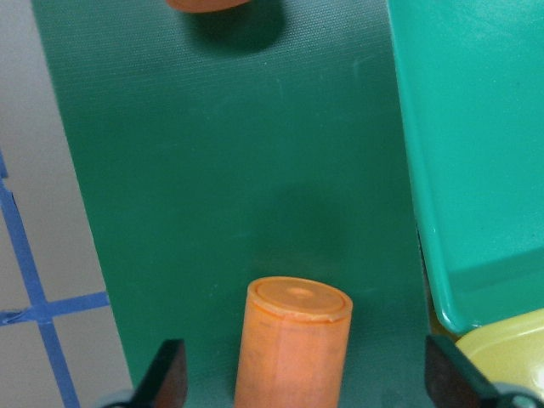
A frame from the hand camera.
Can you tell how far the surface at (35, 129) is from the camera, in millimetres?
237 millimetres
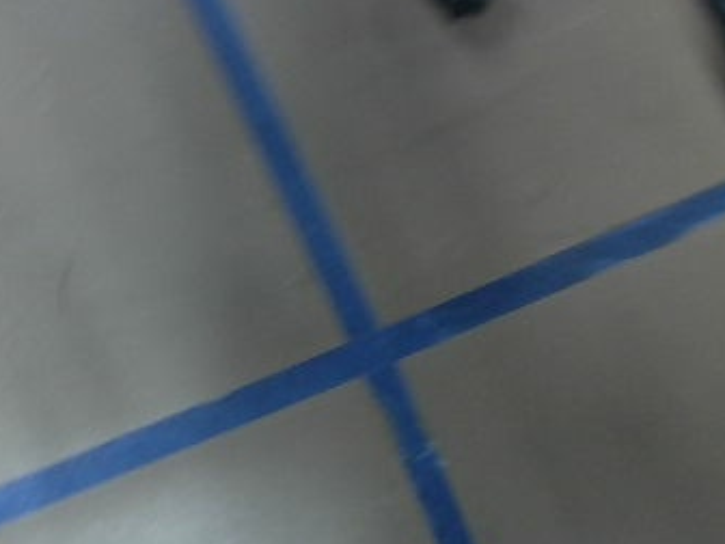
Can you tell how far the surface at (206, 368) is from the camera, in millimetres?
274 millimetres
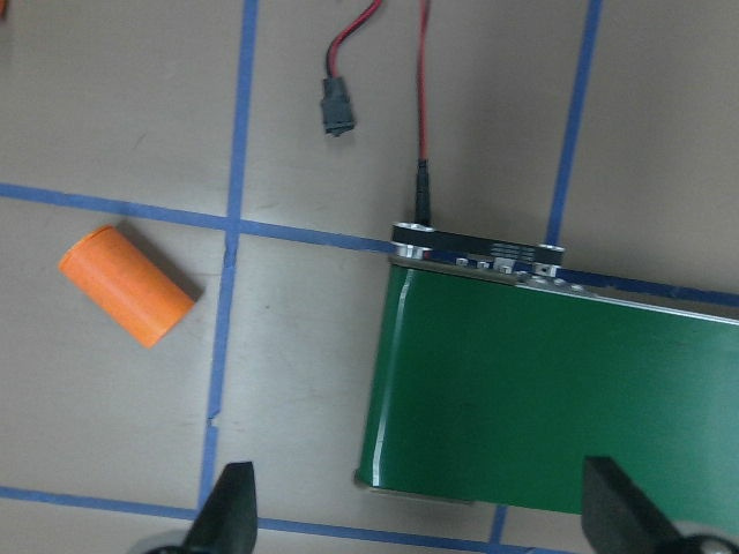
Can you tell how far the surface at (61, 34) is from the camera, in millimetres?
366 millimetres
